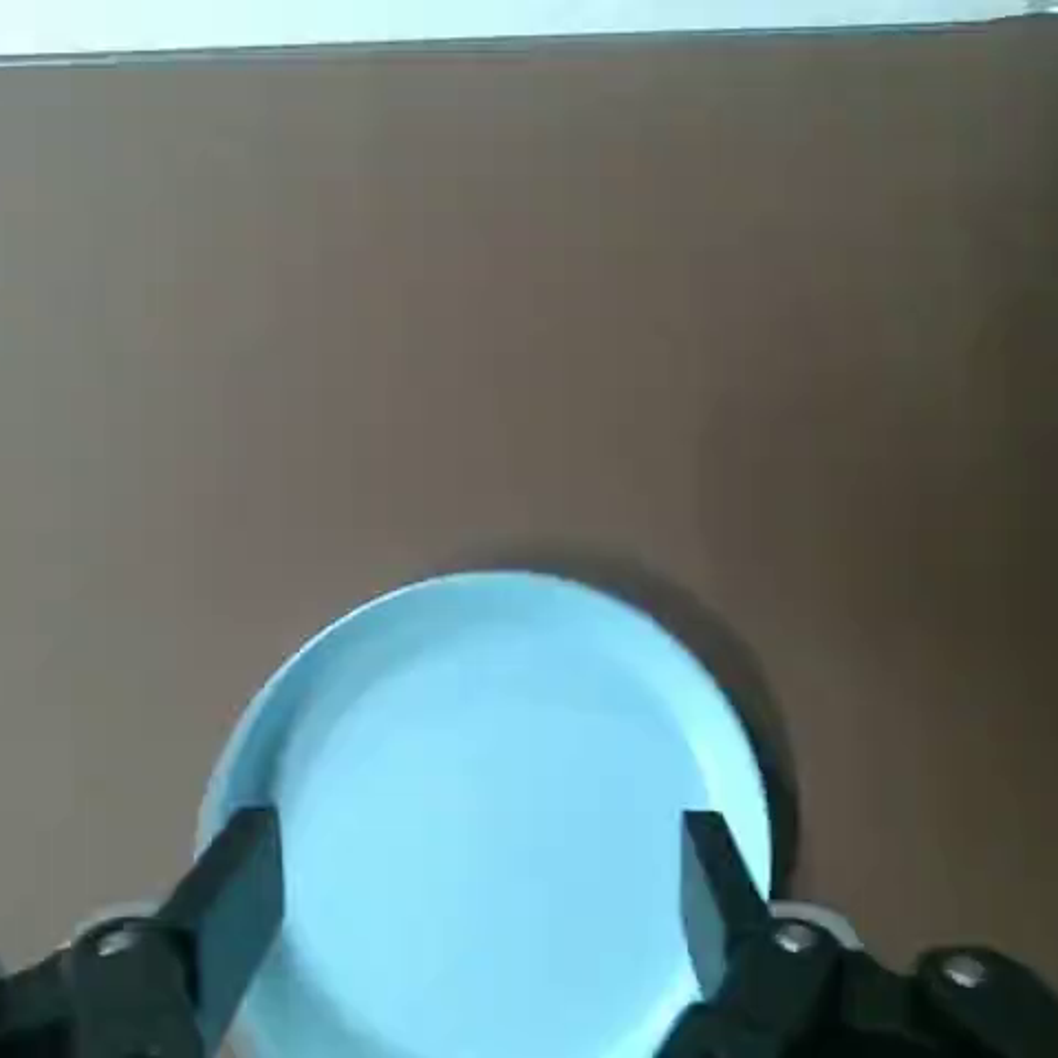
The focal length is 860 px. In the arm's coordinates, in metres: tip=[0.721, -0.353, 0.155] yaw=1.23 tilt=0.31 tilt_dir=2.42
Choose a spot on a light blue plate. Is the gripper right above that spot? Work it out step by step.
Light blue plate: pixel (508, 794)
Spot straight below the gripper: (460, 760)
Offset right in the picture ≈ 0.017 m
Offset up in the picture ≈ -0.012 m
Picture right, in the arm's axes = (cos(yaw), sin(yaw)) = (cos(1.23), sin(1.23)) = (0.334, 0.942)
Picture up, in the arm's axes = (-sin(yaw), cos(yaw)) = (-0.942, 0.334)
Move = offset right · picture right + offset up · picture up = 0.017 · (0.334, 0.942) + (-0.012) · (-0.942, 0.334) = (0.017, 0.012) m
New position = tip + move = (0.721, -0.353) + (0.017, 0.012) = (0.738, -0.341) m
Distance to move = √(0.017² + 0.012²) = 0.021 m
Lined up (within 0.02 m)? 0.021 ≥ 0.02, so no
